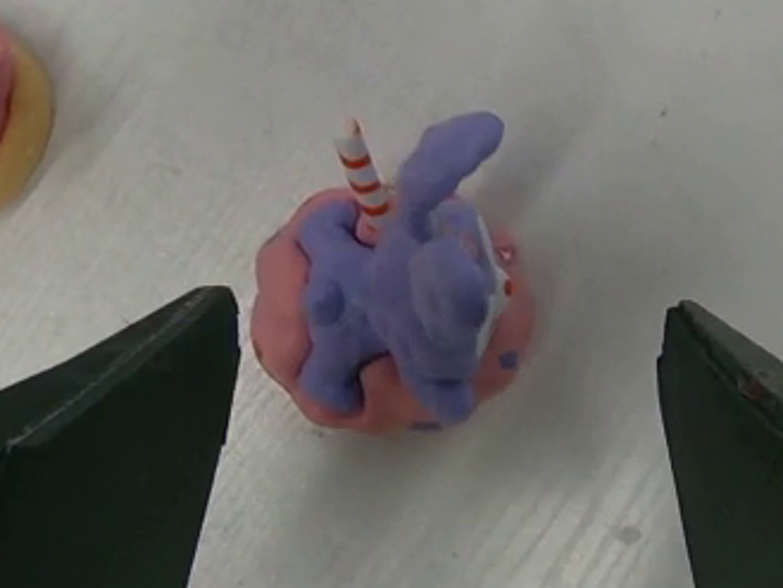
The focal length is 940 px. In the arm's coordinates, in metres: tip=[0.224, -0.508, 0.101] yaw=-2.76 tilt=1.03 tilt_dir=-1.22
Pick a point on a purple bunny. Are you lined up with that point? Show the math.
Purple bunny: at (415, 296)
Spot straight below the gripper: (443, 322)
Error right in the picture ≈ -0.006 m
Error up in the picture ≈ 0.004 m
Picture right, in the arm's axes = (cos(yaw), sin(yaw)) = (cos(-2.76), sin(-2.76)) = (-0.928, -0.372)
Picture up, in the arm's axes = (-sin(yaw), cos(yaw)) = (0.372, -0.928)
Move = error right × picture right + error up × picture up = -0.006 × (-0.928, -0.372) + 0.004 × (0.372, -0.928) = (0.007, -0.001) m
New position = tip + move = (0.224, -0.508) + (0.007, -0.001) = (0.231, -0.509) m
Distance to move = √(0.007² + (-0.001)²) = 0.007 m
Lined up (within 0.02 m)? 0.007 < 0.02, so yes
